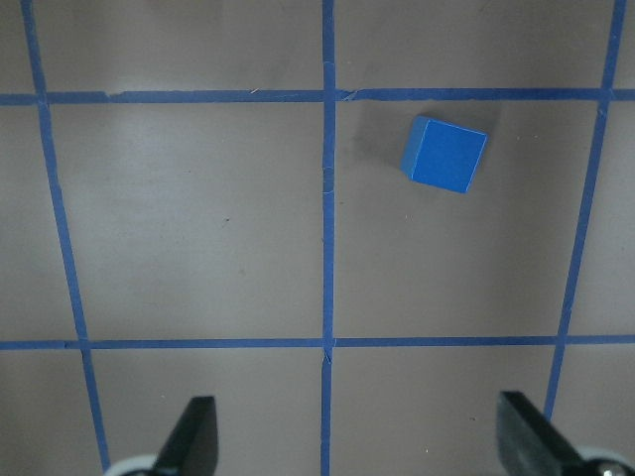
Taking depth into account, point (x=185, y=17) and point (x=171, y=103) are 2.7 inches apart.
The distance from the camera to point (x=22, y=292) is 17.6 inches.
The camera is separated from point (x=90, y=243) by 17.0 inches.
Going straight from point (x=22, y=292) to point (x=288, y=218) covers 10.6 inches.
Of point (x=185, y=17) and point (x=350, y=433), the camera is farther from point (x=350, y=433).
The depth of point (x=200, y=449) is 5.0 inches.
The z-distance from the camera to point (x=171, y=103) is 15.5 inches.
Point (x=200, y=449) lies at a distance from point (x=90, y=243) of about 14.1 inches.
